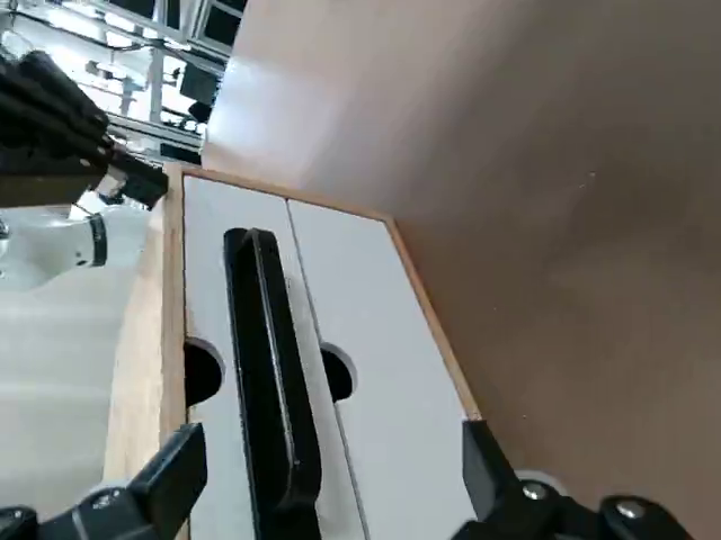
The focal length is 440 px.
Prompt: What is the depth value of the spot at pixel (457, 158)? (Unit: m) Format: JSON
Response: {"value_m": 0.361}

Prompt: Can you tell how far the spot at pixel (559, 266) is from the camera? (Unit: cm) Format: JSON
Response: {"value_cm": 26.9}

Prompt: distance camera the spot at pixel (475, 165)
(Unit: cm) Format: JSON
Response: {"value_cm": 34.2}

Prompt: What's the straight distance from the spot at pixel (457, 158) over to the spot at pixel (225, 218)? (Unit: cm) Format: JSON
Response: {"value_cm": 19.2}

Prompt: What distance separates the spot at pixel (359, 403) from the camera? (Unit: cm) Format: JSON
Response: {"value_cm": 25.7}

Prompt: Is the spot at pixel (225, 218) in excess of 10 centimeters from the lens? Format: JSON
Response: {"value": true}

